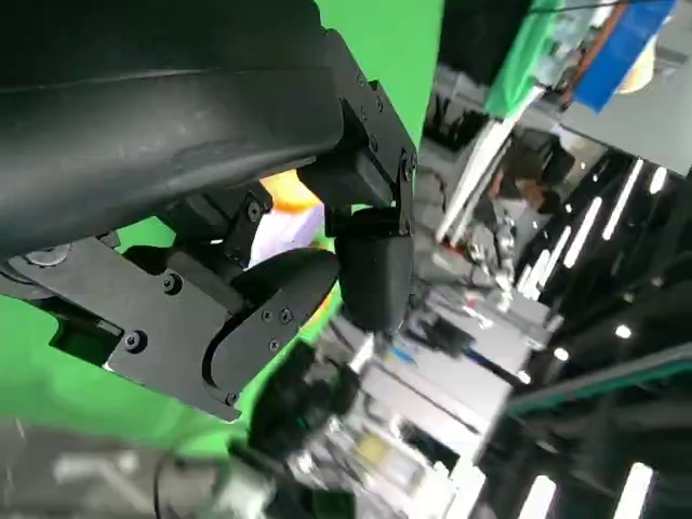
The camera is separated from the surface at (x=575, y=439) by 4.18 m.
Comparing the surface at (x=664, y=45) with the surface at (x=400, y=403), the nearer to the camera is the surface at (x=664, y=45).
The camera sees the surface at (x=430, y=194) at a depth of 4.47 m.
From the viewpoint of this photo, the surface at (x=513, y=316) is 3.03 m away.
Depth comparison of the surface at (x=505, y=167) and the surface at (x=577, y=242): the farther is the surface at (x=577, y=242).
